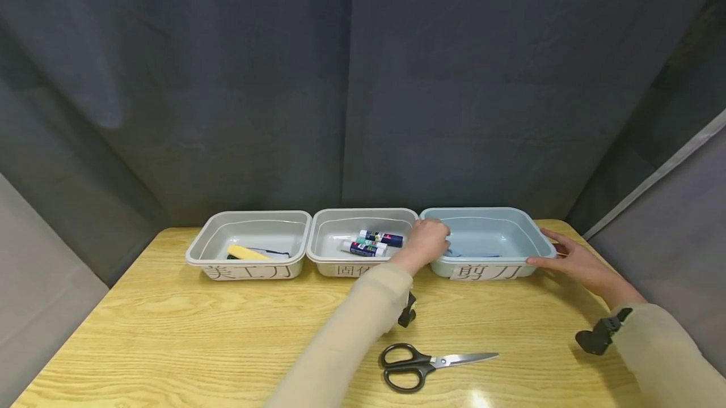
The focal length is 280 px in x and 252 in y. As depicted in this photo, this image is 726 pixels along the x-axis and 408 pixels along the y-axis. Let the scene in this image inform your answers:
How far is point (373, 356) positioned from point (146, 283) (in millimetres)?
476

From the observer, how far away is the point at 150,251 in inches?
25.05

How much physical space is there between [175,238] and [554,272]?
32.64 inches

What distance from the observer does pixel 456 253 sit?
0.58 metres

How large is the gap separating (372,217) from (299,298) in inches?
9.47

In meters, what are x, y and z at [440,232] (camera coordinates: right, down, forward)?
(0.145, 0.054, 0.461)

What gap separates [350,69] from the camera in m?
0.41

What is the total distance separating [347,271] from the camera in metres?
0.52

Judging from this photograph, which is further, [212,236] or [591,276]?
[212,236]

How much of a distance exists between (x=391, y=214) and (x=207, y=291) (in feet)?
1.33

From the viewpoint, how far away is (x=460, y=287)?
518 mm

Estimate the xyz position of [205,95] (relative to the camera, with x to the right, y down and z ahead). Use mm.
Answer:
(-223, -180, 419)

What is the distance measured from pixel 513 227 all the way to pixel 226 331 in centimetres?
61.1

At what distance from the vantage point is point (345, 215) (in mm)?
625

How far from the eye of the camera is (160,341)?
46.0cm

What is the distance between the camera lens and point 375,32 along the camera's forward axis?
372mm

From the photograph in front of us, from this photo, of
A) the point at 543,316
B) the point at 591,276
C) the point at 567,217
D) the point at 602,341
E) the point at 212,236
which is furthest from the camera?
the point at 567,217

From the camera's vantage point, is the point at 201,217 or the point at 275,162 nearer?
the point at 275,162

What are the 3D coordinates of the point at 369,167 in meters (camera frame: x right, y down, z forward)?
(0.031, -0.077, 0.538)

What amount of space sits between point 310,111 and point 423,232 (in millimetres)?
291

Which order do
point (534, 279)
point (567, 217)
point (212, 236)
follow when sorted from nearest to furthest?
point (534, 279)
point (212, 236)
point (567, 217)

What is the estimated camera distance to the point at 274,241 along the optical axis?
24.72 inches

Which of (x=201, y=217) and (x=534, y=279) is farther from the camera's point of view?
(x=201, y=217)
